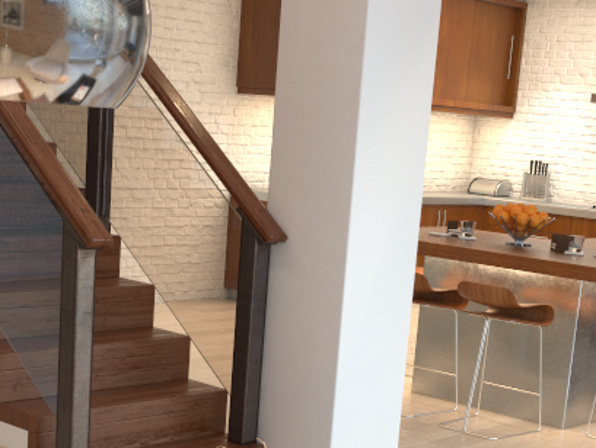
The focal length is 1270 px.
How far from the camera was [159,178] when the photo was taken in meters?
5.60

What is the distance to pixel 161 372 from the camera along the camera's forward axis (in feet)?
17.9

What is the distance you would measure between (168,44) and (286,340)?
510 centimetres

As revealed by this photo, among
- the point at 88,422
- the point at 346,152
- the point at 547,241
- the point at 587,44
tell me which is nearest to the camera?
the point at 88,422

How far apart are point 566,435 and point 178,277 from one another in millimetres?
2342

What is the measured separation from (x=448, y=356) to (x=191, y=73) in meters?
3.81

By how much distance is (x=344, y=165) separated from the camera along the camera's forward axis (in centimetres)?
497

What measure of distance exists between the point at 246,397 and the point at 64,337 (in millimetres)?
957

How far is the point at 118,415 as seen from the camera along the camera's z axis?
4.97 meters

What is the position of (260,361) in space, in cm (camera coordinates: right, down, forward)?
(-16, 57, 525)

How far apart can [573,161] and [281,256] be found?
24.5 ft

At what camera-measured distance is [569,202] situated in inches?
479

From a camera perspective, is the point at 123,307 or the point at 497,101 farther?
the point at 497,101

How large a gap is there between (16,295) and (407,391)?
3152 millimetres

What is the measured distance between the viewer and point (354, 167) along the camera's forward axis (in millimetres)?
4932

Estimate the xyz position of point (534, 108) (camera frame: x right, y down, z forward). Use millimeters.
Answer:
(2250, -1068, 12441)

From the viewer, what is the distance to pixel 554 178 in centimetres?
1228

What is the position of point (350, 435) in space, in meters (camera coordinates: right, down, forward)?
(0.21, 0.86, 5.10)

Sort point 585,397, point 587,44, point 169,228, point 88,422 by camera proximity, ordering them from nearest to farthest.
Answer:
point 88,422 < point 169,228 < point 585,397 < point 587,44

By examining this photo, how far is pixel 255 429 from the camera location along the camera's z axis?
527 centimetres

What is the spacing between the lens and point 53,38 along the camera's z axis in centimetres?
134

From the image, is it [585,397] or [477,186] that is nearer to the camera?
[585,397]

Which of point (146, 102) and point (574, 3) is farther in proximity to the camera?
point (574, 3)
